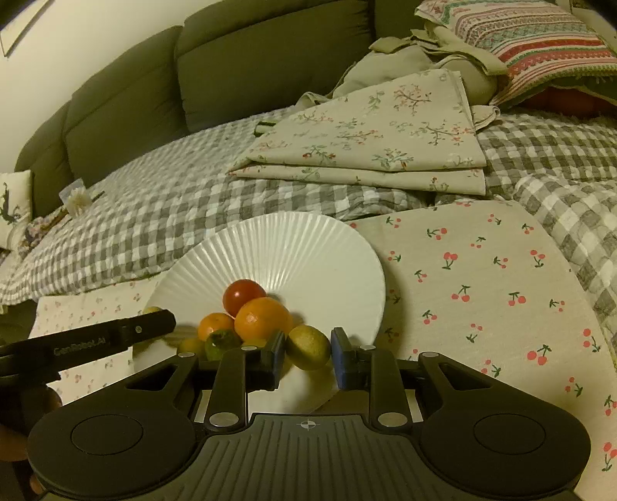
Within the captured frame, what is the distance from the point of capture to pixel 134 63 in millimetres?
639

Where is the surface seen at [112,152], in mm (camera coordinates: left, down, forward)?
(665, -387, 748)

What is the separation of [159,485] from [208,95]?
851 mm

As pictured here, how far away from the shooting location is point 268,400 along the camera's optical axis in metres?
0.166

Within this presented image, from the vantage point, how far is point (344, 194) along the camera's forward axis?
0.286 metres

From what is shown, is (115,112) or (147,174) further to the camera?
(115,112)

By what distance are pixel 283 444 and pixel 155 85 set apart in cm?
97.5

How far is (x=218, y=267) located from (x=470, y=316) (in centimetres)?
22.8

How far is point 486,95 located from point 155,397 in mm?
473

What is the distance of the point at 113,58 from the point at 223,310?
47.03 inches

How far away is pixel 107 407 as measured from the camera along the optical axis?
0.051 meters

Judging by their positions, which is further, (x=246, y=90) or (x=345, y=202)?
(x=246, y=90)

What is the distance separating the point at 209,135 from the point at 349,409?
668mm

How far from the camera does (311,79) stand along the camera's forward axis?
59.5cm

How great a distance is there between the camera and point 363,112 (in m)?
0.376

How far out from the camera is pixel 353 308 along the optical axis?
7.64 inches

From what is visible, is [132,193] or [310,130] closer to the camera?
[310,130]

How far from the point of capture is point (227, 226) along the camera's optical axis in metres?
0.311

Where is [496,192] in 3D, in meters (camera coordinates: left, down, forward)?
(-0.195, -0.078, 0.250)

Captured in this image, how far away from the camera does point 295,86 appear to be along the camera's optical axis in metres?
0.611

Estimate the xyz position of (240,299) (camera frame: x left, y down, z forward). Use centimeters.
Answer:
(5.5, 2.6, 22.3)

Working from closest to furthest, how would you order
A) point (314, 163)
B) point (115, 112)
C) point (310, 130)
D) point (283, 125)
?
1. point (314, 163)
2. point (310, 130)
3. point (283, 125)
4. point (115, 112)

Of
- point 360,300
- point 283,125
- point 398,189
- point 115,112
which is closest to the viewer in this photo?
point 360,300
